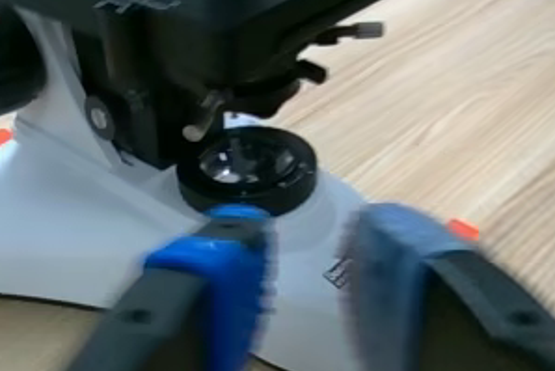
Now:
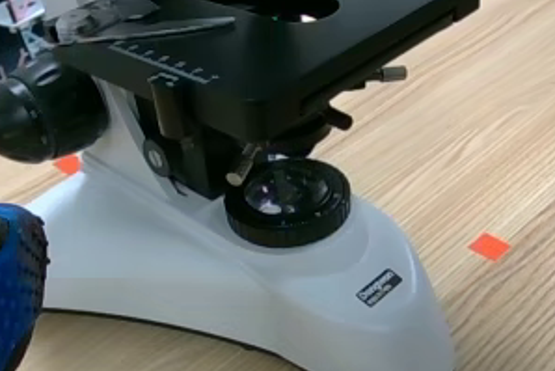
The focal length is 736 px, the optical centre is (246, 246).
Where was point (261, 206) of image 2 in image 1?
[218, 174]
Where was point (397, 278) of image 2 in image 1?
hidden
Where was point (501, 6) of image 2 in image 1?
out of view
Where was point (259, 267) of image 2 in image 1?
hidden
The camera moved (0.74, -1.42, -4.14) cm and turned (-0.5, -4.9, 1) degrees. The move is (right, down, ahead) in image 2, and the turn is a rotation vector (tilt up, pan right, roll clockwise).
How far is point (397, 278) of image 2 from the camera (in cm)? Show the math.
In image 1: hidden, so can't triangulate
Depth ≈ 35.9 cm
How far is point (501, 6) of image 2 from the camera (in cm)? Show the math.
In image 1: out of view, so can't triangulate
Depth ≈ 71.9 cm
